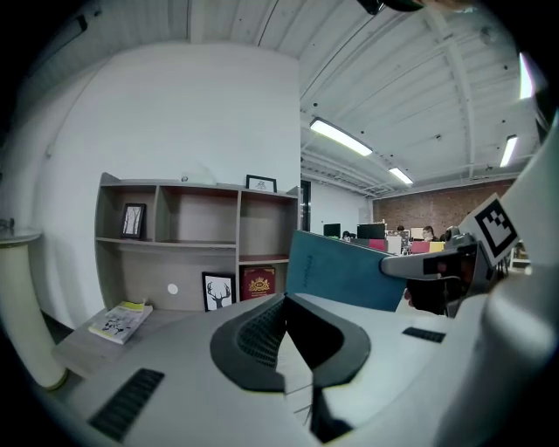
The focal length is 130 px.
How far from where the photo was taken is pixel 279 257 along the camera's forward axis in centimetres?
59.6

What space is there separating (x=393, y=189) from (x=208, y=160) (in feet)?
17.657

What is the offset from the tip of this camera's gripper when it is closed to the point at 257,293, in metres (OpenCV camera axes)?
(-0.122, 0.259, 0.463)

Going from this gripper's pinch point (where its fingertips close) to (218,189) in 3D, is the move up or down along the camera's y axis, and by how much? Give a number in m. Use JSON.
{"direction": "up", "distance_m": 0.194}

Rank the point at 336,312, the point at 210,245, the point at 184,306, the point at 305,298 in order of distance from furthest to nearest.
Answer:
the point at 184,306 > the point at 210,245 > the point at 305,298 > the point at 336,312

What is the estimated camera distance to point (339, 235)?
113.70 inches

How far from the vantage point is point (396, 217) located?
3748mm

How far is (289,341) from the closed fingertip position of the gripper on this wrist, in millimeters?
450

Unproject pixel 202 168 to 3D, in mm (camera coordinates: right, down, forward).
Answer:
(-305, -228, 439)

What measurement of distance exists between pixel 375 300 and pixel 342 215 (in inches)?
174.46

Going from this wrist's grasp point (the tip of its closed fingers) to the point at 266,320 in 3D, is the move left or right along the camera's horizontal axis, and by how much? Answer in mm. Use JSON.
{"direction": "left", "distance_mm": 18}

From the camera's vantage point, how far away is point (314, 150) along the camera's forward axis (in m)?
2.509

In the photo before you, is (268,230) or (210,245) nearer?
(210,245)

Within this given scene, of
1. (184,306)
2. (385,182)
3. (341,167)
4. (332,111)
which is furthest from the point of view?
(385,182)

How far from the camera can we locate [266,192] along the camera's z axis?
51.6 centimetres

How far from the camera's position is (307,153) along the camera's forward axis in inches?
96.08

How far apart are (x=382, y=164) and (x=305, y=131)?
1.968 metres

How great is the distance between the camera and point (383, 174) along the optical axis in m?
3.032

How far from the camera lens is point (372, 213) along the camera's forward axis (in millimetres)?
4583

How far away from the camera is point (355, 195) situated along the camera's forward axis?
4.375 metres

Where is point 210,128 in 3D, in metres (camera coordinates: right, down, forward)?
(-0.364, -0.508, 0.540)

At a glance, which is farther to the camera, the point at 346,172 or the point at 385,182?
the point at 385,182

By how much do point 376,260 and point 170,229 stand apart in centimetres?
69.8

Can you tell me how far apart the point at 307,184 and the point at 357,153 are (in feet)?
5.330

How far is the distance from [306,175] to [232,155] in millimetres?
3165

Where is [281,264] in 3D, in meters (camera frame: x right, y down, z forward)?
(0.001, 0.196, 0.664)

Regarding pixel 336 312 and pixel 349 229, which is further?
pixel 349 229
